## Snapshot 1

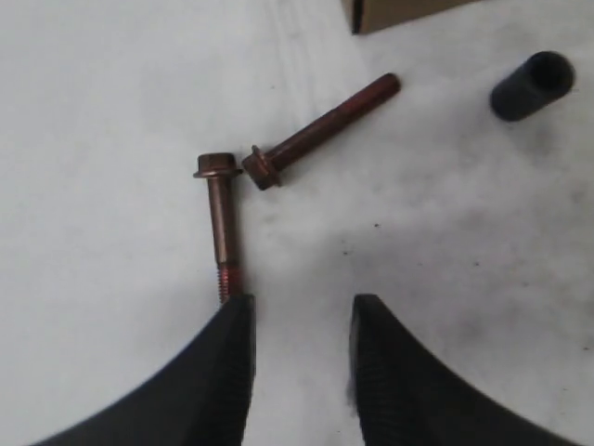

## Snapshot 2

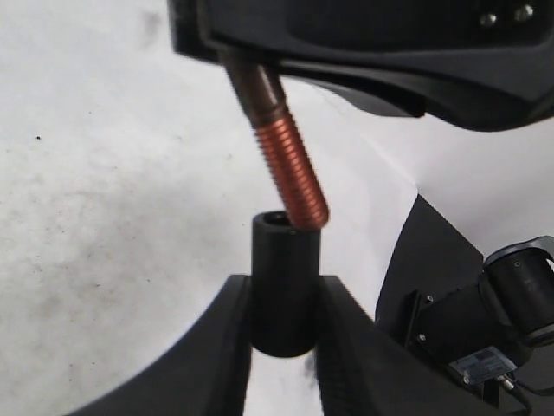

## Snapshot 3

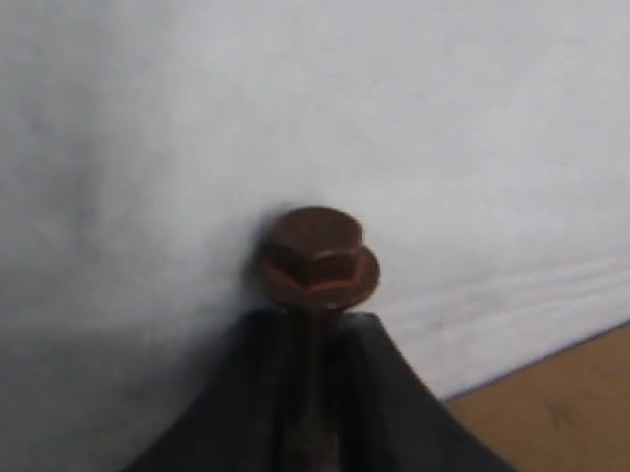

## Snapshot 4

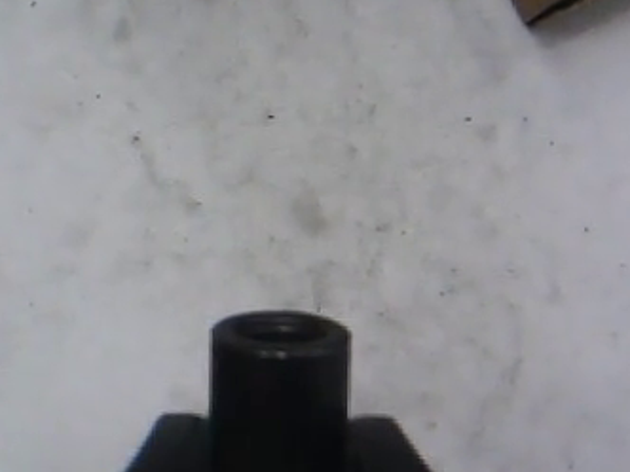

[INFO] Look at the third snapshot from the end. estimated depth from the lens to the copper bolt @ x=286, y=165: 8.9 cm
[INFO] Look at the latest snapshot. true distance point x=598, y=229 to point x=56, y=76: 23.1 cm
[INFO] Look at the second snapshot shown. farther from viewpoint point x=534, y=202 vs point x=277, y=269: point x=534, y=202
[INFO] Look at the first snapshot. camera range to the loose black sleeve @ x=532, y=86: 16.1 cm
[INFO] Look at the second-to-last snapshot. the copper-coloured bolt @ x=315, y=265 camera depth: 10.3 cm
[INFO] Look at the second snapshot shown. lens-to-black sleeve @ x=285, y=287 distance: 10.3 cm
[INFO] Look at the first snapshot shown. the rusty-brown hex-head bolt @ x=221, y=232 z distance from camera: 18.6 cm
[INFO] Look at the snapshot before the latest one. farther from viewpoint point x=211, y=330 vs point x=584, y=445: point x=584, y=445
